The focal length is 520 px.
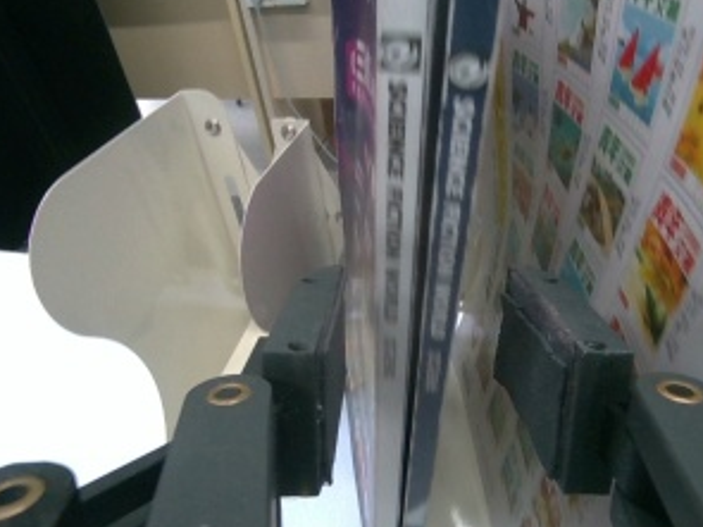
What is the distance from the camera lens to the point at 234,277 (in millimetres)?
370

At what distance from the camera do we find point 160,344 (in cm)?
29.3

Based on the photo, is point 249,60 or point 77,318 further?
point 249,60

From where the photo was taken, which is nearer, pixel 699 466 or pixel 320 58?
pixel 699 466

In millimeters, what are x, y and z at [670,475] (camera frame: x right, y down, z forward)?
(35, 23, 53)

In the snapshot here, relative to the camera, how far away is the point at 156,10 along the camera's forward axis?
148.9 centimetres

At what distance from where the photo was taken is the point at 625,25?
0.11 meters

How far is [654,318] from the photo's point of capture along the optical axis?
9.6 cm

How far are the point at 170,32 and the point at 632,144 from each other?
64.97 inches

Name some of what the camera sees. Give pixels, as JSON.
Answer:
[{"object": "purple magazine", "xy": [356, 165]}]

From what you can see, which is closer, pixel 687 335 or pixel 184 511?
pixel 184 511

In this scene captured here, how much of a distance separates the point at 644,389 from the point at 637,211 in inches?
2.46

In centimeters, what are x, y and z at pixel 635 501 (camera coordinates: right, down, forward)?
(3.7, 3.1, 6.5)

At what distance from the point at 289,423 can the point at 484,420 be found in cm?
21.7

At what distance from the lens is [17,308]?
0.44 meters

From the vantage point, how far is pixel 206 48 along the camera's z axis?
5.018 ft

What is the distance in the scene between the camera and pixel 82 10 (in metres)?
1.21
